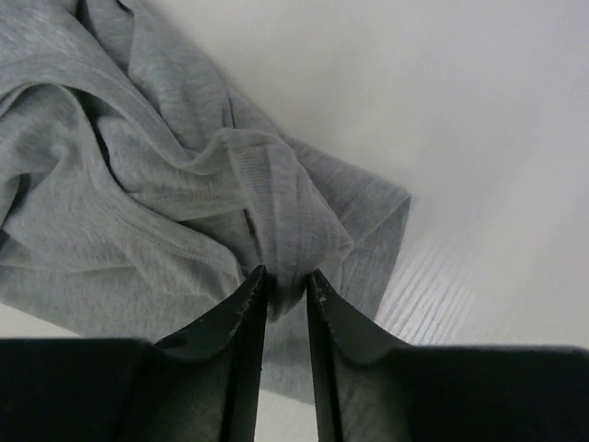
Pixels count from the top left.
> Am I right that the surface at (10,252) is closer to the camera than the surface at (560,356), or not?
No
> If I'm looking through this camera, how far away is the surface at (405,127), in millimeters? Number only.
194
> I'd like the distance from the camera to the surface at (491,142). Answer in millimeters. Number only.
189
